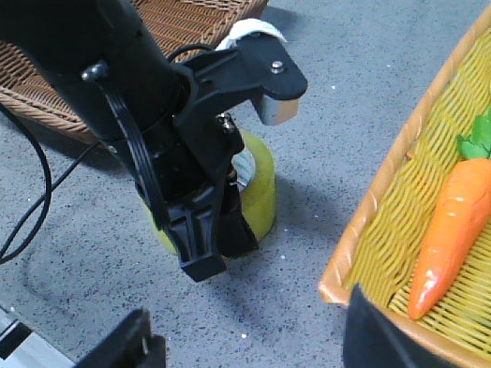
> How far forward along the gripper's axis does the toy carrot at pixel (468, 198) sit relative to the gripper's fingertips? A rough figure will do.
219 millimeters
> How far forward along the gripper's axis does the yellow basket at pixel (484, 327) sit relative to the gripper's fingertips? A rough figure will do.
162 millimeters
> State whether the yellow basket at pixel (484, 327) appears left or right of the gripper.
right
> how much left or right till im lined up with the toy carrot at pixel (468, 198)
A rough figure will do.
157 millimeters to the right
